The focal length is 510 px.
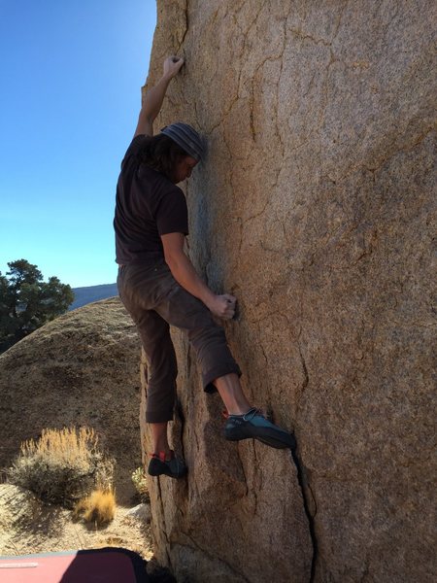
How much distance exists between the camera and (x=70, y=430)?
8680 millimetres

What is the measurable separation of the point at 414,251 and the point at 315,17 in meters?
1.21

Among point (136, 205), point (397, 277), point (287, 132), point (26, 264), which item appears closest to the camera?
point (397, 277)

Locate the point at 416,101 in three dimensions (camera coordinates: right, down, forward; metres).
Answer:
(0.71, -0.69, 1.86)

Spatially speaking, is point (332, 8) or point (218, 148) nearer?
point (332, 8)

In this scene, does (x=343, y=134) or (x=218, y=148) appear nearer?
(x=343, y=134)

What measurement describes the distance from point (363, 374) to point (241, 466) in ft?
3.39

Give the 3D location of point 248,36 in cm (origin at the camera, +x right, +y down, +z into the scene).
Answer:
(16, -137, 276)

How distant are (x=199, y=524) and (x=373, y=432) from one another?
142 centimetres

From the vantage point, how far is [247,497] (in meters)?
2.68

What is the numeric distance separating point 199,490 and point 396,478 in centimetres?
128

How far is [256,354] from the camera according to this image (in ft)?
8.58

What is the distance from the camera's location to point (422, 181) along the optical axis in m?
1.84

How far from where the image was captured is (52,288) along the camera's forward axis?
2520 cm

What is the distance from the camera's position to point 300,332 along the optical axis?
91.5 inches

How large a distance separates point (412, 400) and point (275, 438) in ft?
2.15

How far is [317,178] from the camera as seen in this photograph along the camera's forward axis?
225 centimetres

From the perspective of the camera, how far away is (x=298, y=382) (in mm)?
2336

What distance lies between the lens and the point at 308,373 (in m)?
2.29

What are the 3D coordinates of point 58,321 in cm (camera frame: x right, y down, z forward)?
(-347, 64, 1116)

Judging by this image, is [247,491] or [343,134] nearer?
[343,134]

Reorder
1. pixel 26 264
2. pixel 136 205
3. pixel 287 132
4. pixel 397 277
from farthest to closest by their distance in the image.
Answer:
pixel 26 264
pixel 136 205
pixel 287 132
pixel 397 277

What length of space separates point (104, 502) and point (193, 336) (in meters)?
4.23
